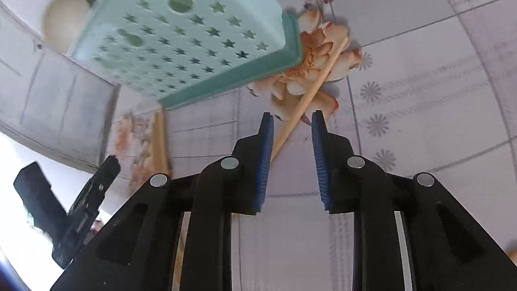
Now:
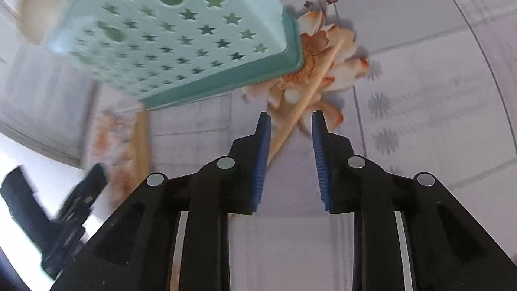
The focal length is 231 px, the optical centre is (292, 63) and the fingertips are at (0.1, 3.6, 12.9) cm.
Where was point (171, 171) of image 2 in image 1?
[186, 165]
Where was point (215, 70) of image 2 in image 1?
[223, 68]
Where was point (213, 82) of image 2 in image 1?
[221, 80]
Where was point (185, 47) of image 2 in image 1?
[196, 48]
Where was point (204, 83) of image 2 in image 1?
[213, 82]
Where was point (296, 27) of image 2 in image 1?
[296, 26]
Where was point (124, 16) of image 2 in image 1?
[142, 24]
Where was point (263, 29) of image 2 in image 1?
[262, 29]
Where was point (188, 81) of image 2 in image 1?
[200, 80]
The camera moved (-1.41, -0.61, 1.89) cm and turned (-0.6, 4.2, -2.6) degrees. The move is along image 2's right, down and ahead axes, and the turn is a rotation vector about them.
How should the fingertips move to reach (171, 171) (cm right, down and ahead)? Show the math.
Match in image 1: (186, 165)
Lens distortion: too large to triangulate
Depth: about 18.3 cm
Right of the camera: about -11.9 cm
Down from the camera: about 10.5 cm
From the fingertips = (right, down, depth) - fingertips = (-11.9, 10.5, 18.3) - (0.1, 3.6, 12.9) = (-12.0, 6.9, 5.4) cm
Would the fingertips close on that exact spot? no
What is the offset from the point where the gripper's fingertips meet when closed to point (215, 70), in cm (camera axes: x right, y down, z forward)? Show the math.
Match in image 1: (223, 68)
Lens distortion: too large to triangulate
Depth: about 18.2 cm
Right of the camera: about -6.4 cm
Down from the camera: about 0.6 cm
From the fingertips = (right, down, depth) - fingertips = (-6.4, 0.6, 18.2) - (0.1, 3.6, 12.9) = (-6.5, -3.0, 5.3) cm
Would the fingertips close on that exact spot? no
